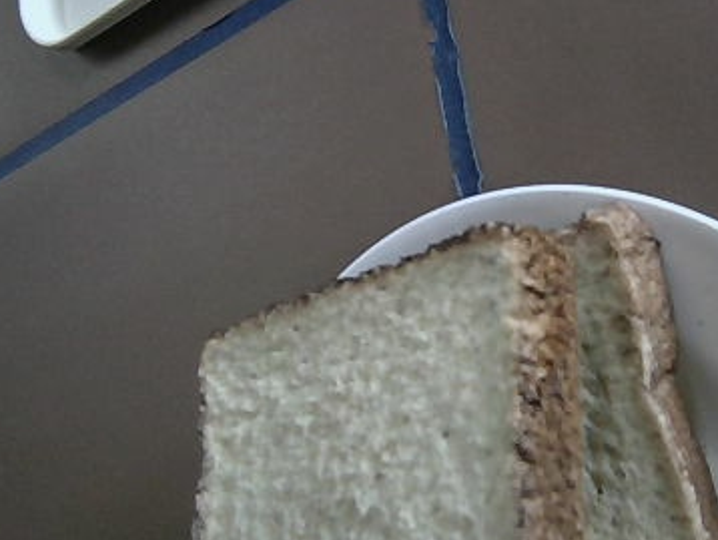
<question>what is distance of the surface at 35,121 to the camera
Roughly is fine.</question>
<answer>44 cm.</answer>
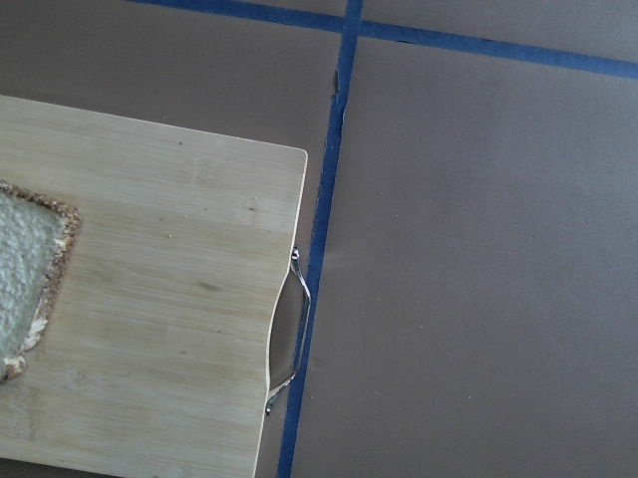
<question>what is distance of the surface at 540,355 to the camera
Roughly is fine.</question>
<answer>33 cm.</answer>
